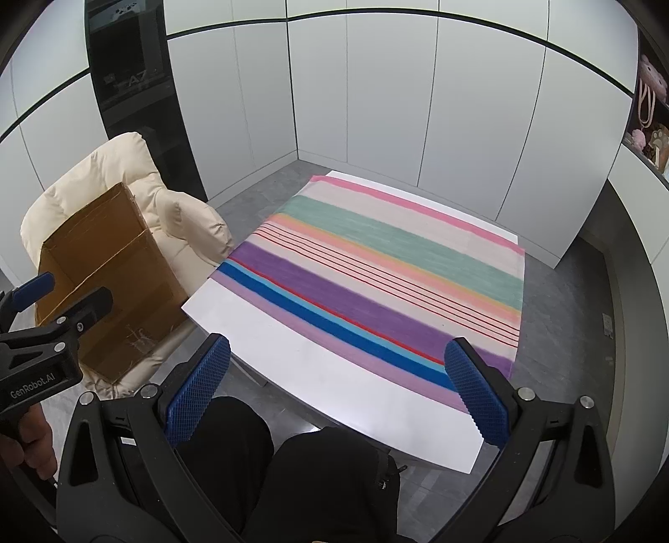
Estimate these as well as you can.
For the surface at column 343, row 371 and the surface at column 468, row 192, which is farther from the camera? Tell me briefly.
The surface at column 468, row 192 lies farther out.
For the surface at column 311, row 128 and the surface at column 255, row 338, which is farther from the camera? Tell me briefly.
The surface at column 311, row 128 lies farther out.
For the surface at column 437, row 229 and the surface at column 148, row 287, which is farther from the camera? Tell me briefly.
The surface at column 437, row 229 lies farther out.
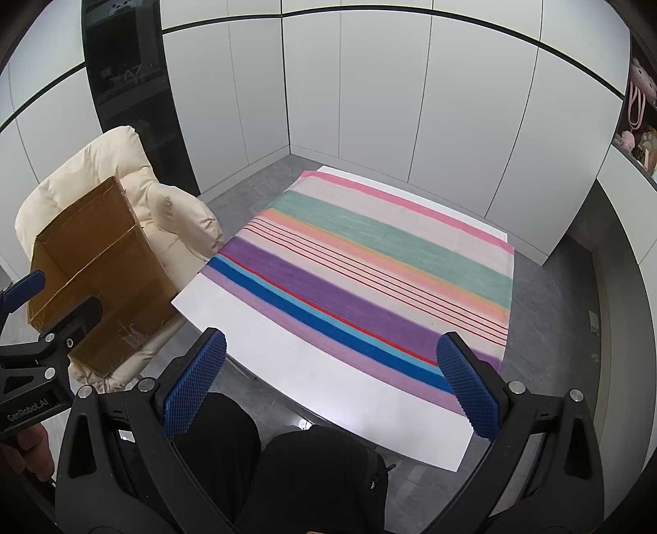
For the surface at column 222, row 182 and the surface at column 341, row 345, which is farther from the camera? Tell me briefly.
The surface at column 222, row 182 lies farther out.
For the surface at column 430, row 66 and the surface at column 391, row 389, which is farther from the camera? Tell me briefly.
The surface at column 430, row 66 lies farther out.
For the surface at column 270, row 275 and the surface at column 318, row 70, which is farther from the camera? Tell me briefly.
The surface at column 318, row 70 lies farther out.
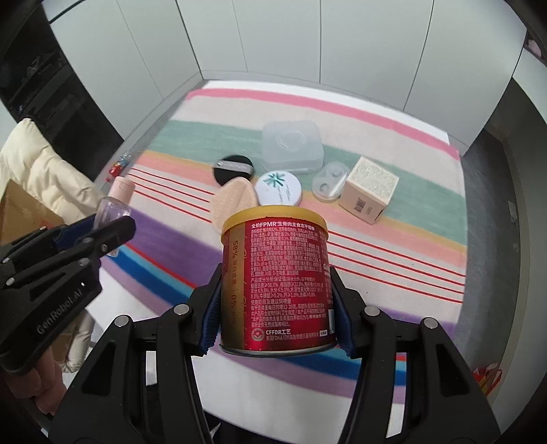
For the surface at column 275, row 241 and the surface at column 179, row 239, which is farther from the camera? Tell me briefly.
The surface at column 179, row 239 lies farther out.
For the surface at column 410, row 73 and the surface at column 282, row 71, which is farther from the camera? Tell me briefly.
The surface at column 282, row 71 lies farther out.
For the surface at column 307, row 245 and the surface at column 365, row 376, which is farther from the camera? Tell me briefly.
The surface at column 307, row 245 lies farther out.
